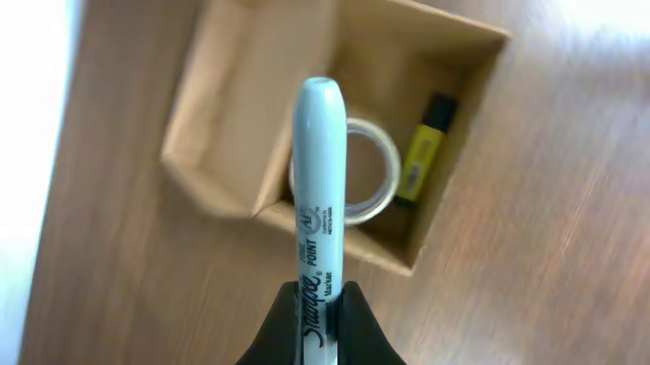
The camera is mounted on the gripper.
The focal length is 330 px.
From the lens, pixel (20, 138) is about 14.5 inches away.
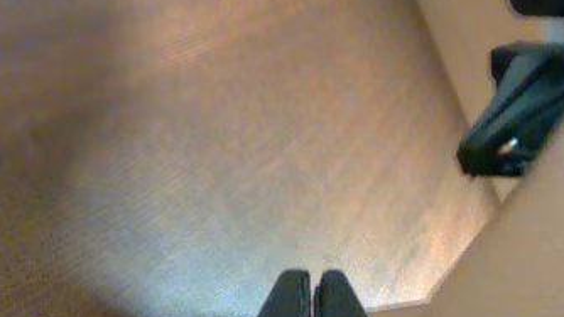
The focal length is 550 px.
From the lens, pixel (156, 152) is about 12.2 inches away.
